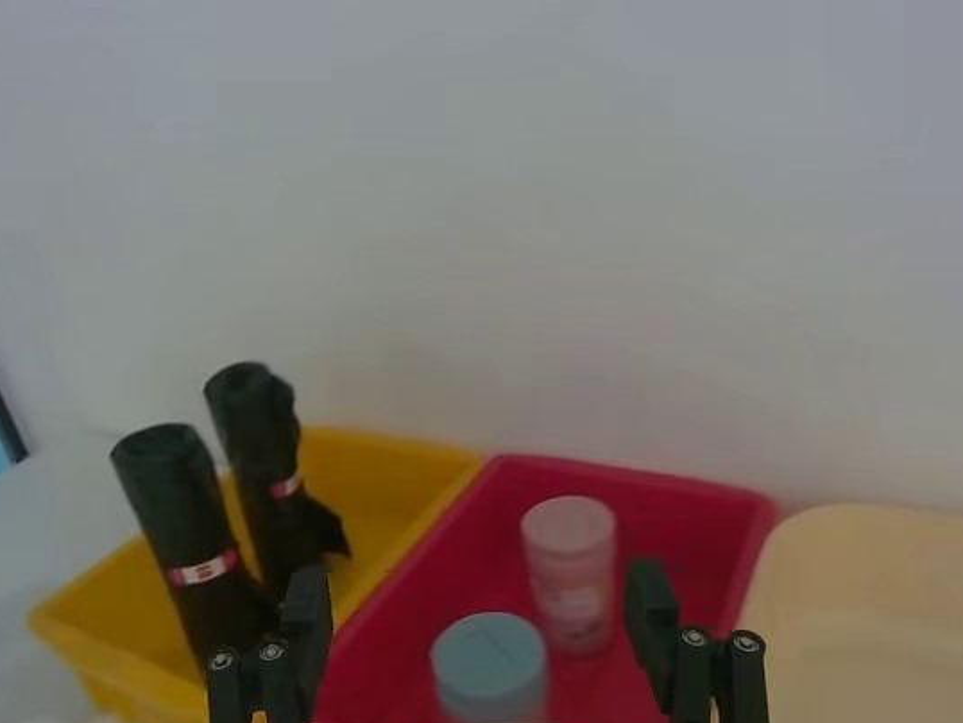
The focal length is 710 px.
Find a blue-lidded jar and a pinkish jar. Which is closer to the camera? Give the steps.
Blue-lidded jar: pixel (485, 661), depth: about 30.4 cm
Pinkish jar: pixel (570, 569), depth: about 37.0 cm
Compare the depths: 30.4 < 37.0
Closer: blue-lidded jar
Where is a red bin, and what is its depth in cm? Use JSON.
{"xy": [715, 510], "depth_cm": 41.5}
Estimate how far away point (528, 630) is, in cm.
31.6
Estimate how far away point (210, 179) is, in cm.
52.1
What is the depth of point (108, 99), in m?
0.532
